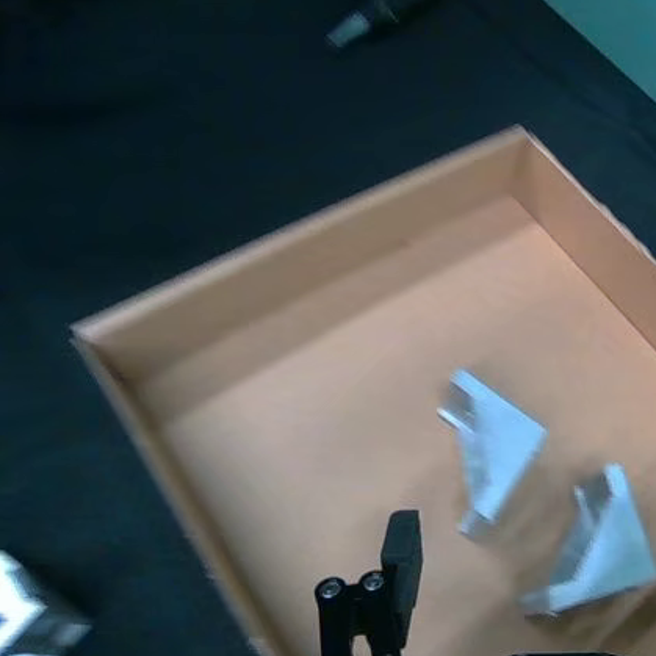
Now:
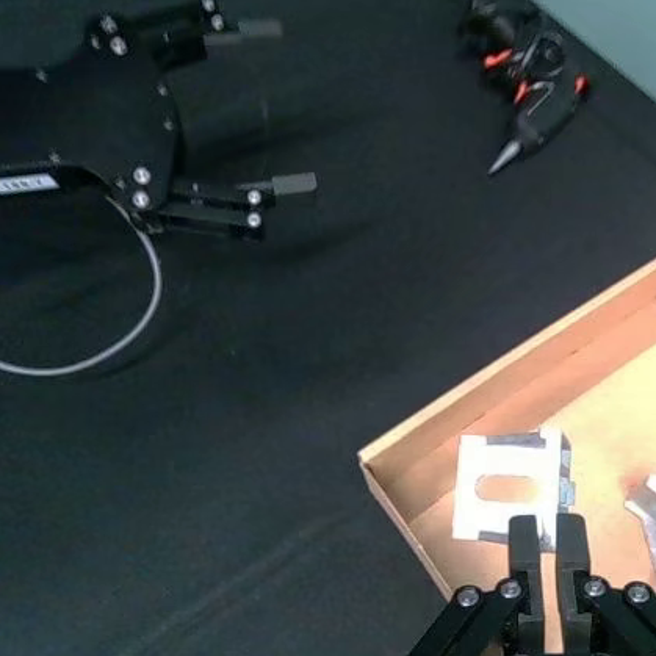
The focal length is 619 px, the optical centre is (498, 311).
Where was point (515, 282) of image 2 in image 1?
[344, 166]
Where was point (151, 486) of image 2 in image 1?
out of view
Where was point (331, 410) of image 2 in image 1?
[82, 294]
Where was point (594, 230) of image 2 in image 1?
[447, 119]
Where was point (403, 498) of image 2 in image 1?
[152, 398]
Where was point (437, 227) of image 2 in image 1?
[258, 102]
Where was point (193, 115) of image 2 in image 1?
out of view
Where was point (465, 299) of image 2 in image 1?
[279, 181]
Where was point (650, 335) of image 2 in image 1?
[496, 232]
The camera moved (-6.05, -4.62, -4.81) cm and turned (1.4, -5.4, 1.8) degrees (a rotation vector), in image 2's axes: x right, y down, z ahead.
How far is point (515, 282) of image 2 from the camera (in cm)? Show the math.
In image 1: (344, 166)
Lens distortion: small
Without the rotation = (344, 166) rotated by (-1.4, 5.4, -1.8) degrees = (401, 188)
Shift in x = 401 - 515 = -114 px
Pixels from centre = 401 - 498 = -97 px
Depth = (focal length * move right - pixels from centre * move ahead) / shift = (619 * (-6.05) - (-97) * (-4.81)) / (-114) = (-3744.95 - 466.57) / (-114) = -4211.52 / (-114) = 36.9 cm
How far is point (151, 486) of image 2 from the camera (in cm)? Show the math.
In image 1: out of view, so can't triangulate
Depth: about 28.2 cm
